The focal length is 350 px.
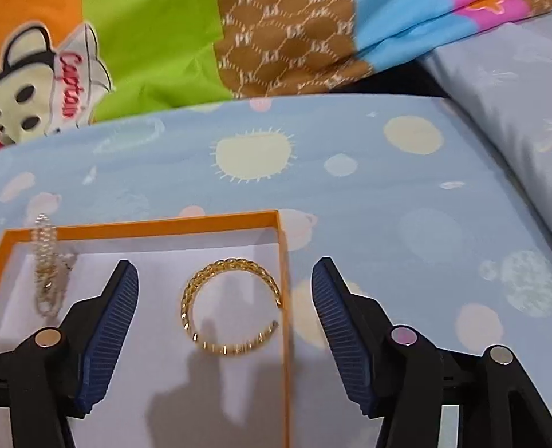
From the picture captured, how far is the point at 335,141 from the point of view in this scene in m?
0.279

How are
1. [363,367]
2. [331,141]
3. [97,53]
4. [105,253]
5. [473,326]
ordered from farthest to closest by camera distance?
1. [97,53]
2. [331,141]
3. [105,253]
4. [473,326]
5. [363,367]

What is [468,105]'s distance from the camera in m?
0.266

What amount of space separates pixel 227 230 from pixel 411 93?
251mm

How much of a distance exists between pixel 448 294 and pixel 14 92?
0.455 m

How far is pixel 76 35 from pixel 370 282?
36.5cm

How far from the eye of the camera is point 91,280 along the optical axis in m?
0.215

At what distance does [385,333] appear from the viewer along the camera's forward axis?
0.259 ft

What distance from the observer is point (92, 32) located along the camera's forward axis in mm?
296

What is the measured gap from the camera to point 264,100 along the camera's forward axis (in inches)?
12.28

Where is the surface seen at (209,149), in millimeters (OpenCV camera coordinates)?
(-54, -62, 285)

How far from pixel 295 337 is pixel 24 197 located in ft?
0.880

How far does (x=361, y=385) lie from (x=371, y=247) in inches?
6.00

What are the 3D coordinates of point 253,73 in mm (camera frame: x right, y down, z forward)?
(-19, -144, 319)

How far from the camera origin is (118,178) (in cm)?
27.5

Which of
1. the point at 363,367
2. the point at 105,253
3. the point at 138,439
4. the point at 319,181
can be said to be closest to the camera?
the point at 363,367

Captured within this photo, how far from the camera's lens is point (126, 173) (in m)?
0.279

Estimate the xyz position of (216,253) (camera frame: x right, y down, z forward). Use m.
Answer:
(-0.037, 0.019, 0.217)

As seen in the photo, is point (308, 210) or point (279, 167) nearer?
point (308, 210)

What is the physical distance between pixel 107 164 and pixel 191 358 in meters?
0.194

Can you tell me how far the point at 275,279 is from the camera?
0.205 metres

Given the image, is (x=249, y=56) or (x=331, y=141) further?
(x=249, y=56)

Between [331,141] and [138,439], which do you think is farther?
[331,141]
